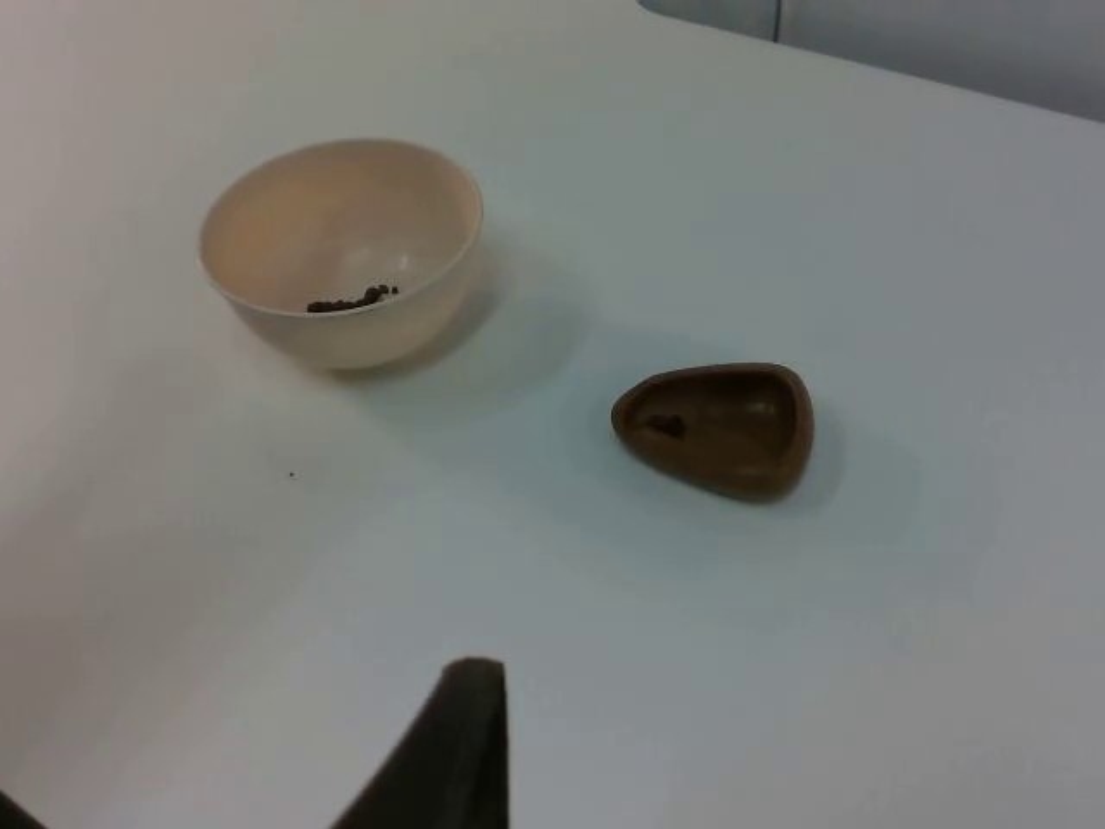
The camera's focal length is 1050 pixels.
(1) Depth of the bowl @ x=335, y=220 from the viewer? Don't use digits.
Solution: sixty centimetres
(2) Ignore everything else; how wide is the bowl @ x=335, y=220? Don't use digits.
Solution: fourteen centimetres
